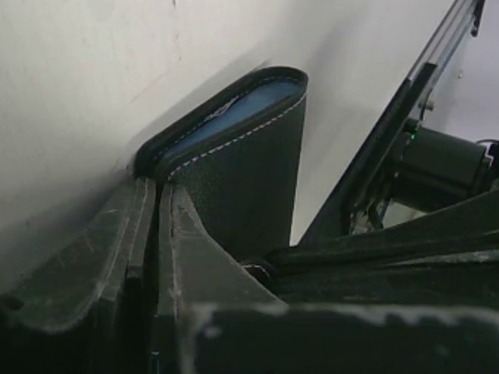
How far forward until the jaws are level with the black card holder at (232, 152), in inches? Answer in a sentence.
To be level with the black card holder at (232, 152), the gripper must still advance 0.5in.
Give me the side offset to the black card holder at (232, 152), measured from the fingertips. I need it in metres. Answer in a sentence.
The arm's lateral step to align the jaws with the black card holder at (232, 152) is 0.019m to the right.
